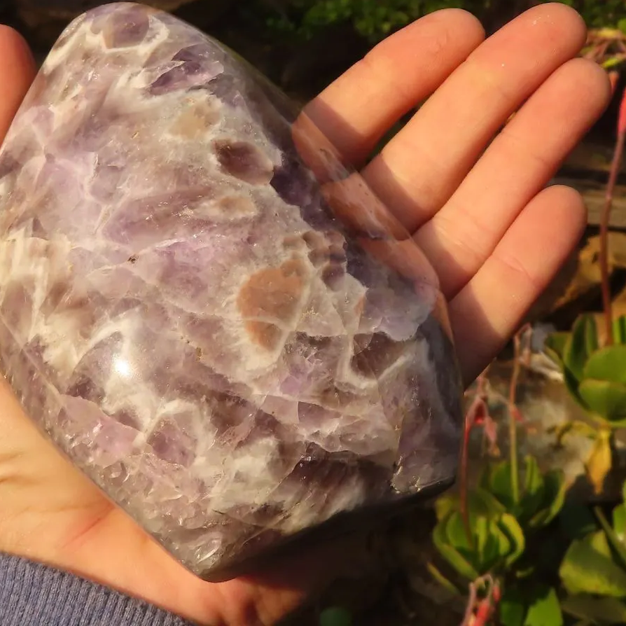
Would a ruler show the polished amethyst stone as wider than 20 centimetres?
Answer: no
how far apart the flower stem at column 608, row 207 and the green leafy plant at column 610, row 379
[centimetres] Roughly is fine. Number only.
Answer: 7
The polished amethyst stone and the flower stem at column 608, row 207: which one is nearer to the camera?
Answer: polished amethyst stone
